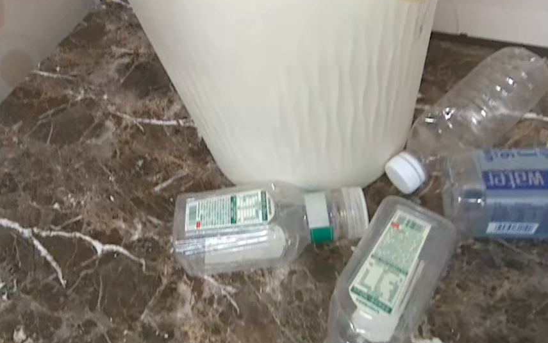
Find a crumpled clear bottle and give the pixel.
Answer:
[480, 105]

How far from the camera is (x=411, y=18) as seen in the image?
0.936ft

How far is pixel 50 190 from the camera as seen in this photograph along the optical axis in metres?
0.486

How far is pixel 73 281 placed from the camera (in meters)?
0.414

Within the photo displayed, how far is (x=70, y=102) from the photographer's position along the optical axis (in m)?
0.571

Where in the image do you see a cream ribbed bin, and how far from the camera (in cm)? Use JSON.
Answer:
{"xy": [286, 77], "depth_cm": 27.9}

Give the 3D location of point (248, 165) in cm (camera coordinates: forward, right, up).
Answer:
(37.9, -2.4, 0.5)

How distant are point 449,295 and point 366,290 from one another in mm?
89

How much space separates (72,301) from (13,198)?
0.171 meters

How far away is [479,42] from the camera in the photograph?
0.510 meters

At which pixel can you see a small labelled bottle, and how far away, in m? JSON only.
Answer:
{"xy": [253, 228], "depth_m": 0.348}

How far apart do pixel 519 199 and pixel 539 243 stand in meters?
0.060

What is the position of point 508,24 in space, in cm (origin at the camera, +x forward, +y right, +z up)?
(50.7, 26.0, 15.5)

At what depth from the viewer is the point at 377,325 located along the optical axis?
0.962ft

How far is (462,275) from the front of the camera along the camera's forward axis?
1.184 ft

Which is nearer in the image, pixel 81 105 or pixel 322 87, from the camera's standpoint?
pixel 322 87

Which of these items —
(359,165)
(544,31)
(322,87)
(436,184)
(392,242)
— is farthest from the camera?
(544,31)

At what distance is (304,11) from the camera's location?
23.8 centimetres

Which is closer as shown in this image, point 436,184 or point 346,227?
point 346,227

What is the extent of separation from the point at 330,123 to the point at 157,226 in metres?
0.212
